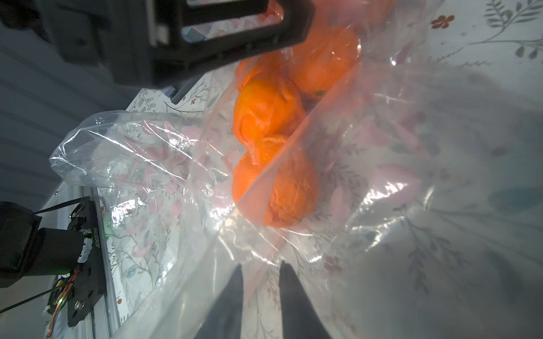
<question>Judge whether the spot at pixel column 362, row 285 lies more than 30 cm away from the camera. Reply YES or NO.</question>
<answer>NO.</answer>
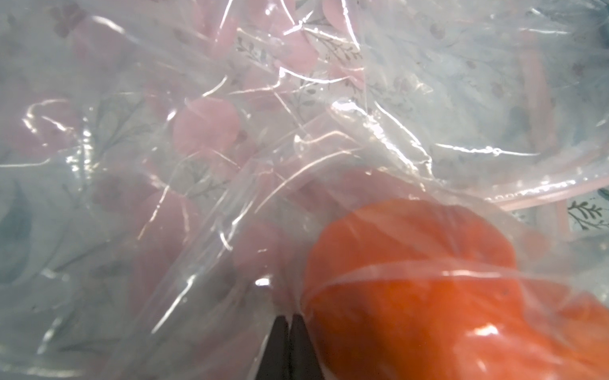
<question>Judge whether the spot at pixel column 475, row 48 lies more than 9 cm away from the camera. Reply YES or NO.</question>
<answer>YES.</answer>
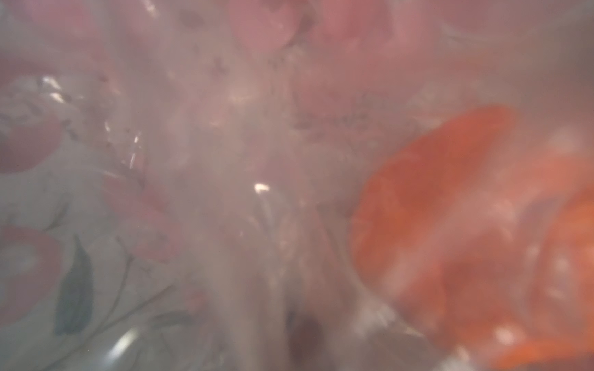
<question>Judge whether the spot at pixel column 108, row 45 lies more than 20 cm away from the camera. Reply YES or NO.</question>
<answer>NO.</answer>
